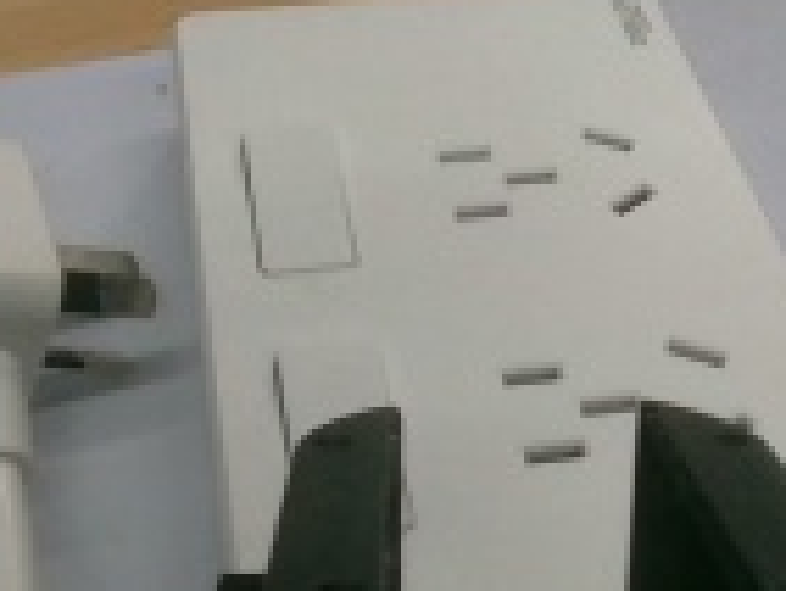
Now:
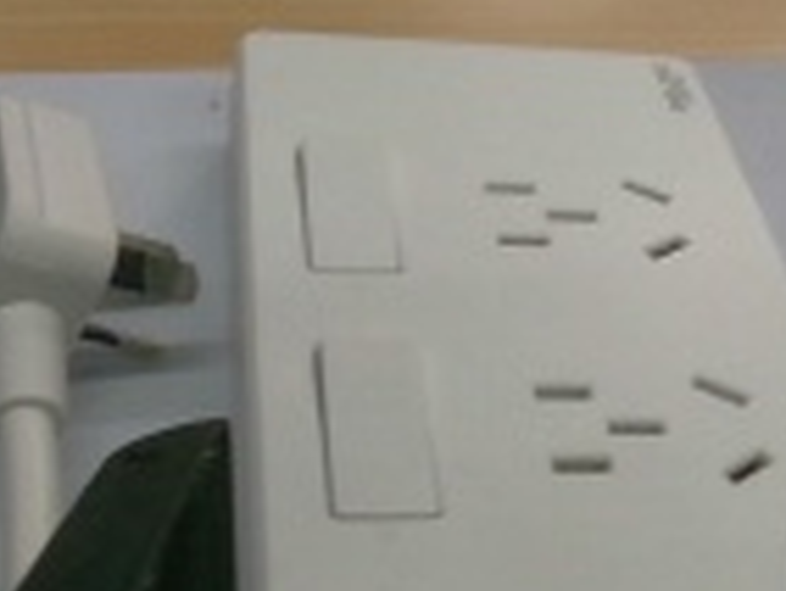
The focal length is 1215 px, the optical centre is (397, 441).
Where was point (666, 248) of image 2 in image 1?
[631, 201]
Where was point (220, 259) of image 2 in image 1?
[179, 261]
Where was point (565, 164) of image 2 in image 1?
[521, 121]
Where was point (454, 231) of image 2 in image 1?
[409, 211]
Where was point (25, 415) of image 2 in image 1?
out of view
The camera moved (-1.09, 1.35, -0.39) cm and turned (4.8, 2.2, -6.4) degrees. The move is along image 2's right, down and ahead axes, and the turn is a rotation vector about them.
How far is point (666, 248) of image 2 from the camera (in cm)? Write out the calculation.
Same point in image 1: (631, 201)
Lens distortion: small
Corrected for the turn = (631, 201) rotated by (-4.8, -2.2, 6.4) degrees = (600, 331)
Parallax in y = 331 - 248 = 83 px
Pixels from centre = 331 - 441 = -110 px
Depth = (focal length * move down - pixels from centre * move ahead) / parallax = (1215 * 1.35 - (-110) * (-0.39)) / 83 = (1640.25 - 42.9) / 83 = 1597.35 / 83 = 19.2 cm
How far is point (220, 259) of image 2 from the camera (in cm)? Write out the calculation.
Same point in image 1: (179, 261)
Lens distortion: small
Corrected for the turn = (179, 261) rotated by (-4.8, -2.2, 6.4) degrees = (149, 337)
Parallax in y = 337 - 259 = 78 px
Pixels from centre = 337 - 441 = -104 px
Depth = (focal length * move down - pixels from centre * move ahead) / parallax = (1215 * 1.35 - (-104) * (-0.39)) / 78 = (1640.25 - 40.56) / 78 = 1599.69 / 78 = 20.5 cm
